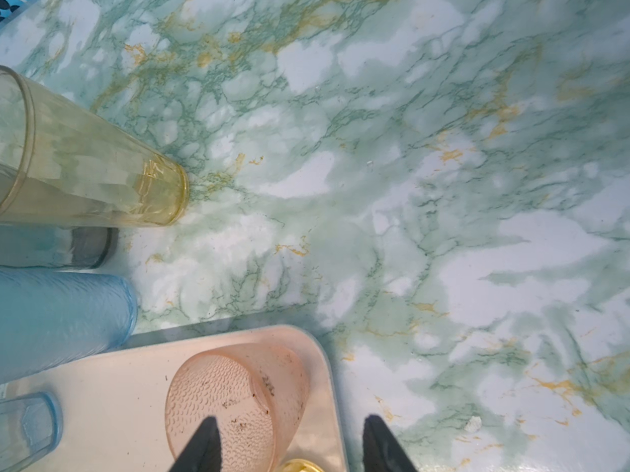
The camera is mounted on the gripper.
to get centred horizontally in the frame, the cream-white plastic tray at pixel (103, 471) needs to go right.
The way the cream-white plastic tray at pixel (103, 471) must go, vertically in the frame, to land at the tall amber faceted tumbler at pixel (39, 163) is up.
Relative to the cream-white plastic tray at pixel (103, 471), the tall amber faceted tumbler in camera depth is closer.
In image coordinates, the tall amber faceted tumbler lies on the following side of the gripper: left.
